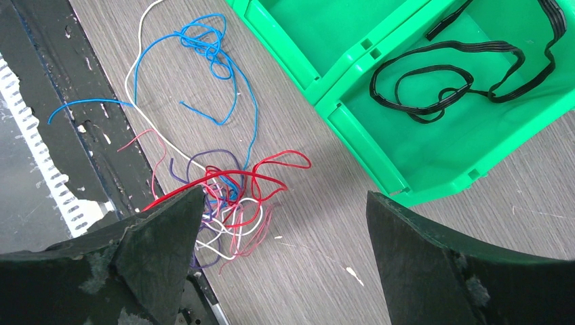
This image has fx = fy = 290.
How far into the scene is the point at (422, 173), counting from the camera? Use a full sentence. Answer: The depth of the point at (422, 173) is 0.268 meters.
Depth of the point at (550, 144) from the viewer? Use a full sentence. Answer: The z-distance from the camera to the point at (550, 144) is 0.275 meters.
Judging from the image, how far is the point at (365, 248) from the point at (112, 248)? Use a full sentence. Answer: From the point at (365, 248) to the point at (112, 248) it is 0.269 meters.
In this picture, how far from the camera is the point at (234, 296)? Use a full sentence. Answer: In camera coordinates, the point at (234, 296) has a depth of 0.326 meters.
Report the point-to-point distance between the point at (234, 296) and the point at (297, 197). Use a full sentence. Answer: The segment joining the point at (234, 296) and the point at (297, 197) has a length of 0.134 meters.
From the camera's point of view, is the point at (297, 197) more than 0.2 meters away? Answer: Yes.
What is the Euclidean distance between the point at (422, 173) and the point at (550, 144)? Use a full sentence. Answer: The actual distance between the point at (422, 173) and the point at (550, 144) is close to 0.128 meters.
